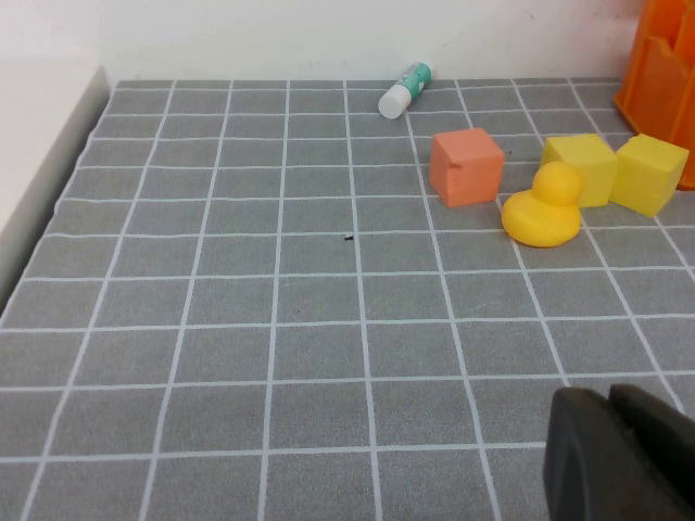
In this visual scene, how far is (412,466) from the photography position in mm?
299

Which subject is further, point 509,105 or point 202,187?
point 509,105

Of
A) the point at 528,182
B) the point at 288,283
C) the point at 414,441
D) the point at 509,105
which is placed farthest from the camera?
the point at 509,105

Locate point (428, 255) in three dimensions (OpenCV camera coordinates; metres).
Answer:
(0.053, -0.009, 0.408)

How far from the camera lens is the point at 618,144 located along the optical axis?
0.50 m

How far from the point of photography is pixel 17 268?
41.7cm

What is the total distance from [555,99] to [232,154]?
0.28 meters

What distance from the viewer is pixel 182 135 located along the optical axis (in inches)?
20.48

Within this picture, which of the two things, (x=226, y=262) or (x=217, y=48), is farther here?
(x=217, y=48)

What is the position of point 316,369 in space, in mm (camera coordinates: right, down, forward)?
(-14, 52, 341)

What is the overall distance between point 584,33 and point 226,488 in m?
0.48

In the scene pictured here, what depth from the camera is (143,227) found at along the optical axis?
1.419 ft

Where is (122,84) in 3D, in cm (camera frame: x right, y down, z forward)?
(-19.6, -16.5, 58.7)

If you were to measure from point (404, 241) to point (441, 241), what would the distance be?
2.3 cm

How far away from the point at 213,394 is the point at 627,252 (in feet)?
0.86

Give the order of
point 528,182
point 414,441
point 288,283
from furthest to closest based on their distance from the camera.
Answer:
point 528,182 > point 288,283 > point 414,441

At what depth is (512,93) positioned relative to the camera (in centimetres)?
56.6

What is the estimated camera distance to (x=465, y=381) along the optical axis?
1.097 feet

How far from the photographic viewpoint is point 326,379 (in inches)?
13.25

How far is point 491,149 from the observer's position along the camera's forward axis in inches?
16.88

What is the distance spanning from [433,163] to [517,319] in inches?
5.42

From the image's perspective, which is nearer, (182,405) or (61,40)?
(182,405)

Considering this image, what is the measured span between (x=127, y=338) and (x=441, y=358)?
17.0 centimetres
